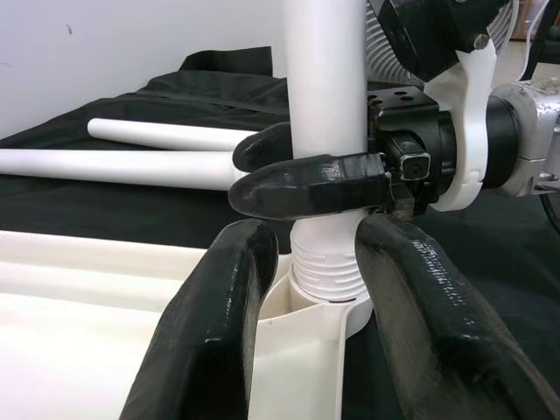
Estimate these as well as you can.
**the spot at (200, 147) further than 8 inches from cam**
yes

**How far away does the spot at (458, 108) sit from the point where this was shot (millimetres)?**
158

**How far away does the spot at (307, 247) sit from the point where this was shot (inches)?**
7.3

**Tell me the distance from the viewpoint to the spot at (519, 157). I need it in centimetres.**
17.4

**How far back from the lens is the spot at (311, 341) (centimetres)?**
20.2

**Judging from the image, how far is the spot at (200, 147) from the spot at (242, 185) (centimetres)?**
29.9

